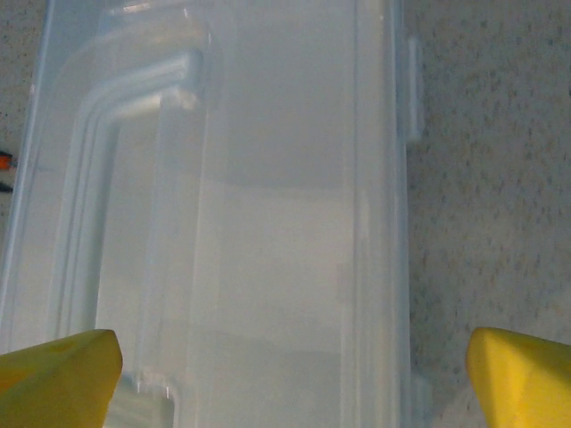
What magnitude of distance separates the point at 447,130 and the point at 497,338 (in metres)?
0.166

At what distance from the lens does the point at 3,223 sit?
0.969 ft

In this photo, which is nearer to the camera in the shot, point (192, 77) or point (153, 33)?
point (192, 77)

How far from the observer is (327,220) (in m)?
0.212

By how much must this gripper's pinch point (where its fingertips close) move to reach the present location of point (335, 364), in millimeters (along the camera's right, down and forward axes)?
(25, 46, 97)

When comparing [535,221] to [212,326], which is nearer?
[535,221]

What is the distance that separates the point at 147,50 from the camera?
28.7 centimetres

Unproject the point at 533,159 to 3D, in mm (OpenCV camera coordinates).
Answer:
(144, -34, 201)

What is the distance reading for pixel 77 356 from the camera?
0.077 m

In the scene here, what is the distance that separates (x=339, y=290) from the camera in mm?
199

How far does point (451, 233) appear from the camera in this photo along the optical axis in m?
0.206

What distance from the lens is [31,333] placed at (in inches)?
10.56

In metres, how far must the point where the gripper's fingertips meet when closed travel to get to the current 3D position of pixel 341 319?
0.108

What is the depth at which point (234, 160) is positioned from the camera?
244 mm

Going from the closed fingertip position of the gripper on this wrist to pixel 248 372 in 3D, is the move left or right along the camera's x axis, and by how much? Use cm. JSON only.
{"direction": "left", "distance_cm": 2.5}

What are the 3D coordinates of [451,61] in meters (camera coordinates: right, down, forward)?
(0.106, -0.100, 0.223)

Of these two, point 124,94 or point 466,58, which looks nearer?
point 466,58

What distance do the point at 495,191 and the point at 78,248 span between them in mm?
295

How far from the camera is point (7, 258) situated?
28.7cm

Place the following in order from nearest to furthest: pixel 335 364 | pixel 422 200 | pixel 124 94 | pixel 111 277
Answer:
pixel 335 364
pixel 422 200
pixel 111 277
pixel 124 94

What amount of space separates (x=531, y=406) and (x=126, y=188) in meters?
0.269

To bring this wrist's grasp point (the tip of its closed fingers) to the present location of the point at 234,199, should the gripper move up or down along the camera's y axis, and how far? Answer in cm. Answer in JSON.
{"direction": "up", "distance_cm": 4.7}

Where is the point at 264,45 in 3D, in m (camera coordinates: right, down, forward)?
(-0.016, -0.126, 0.256)

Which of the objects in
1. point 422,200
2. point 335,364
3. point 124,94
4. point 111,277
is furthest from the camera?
point 124,94

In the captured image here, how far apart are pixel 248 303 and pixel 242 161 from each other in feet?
0.312

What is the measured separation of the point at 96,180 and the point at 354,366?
0.236 metres

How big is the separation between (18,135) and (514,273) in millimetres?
398
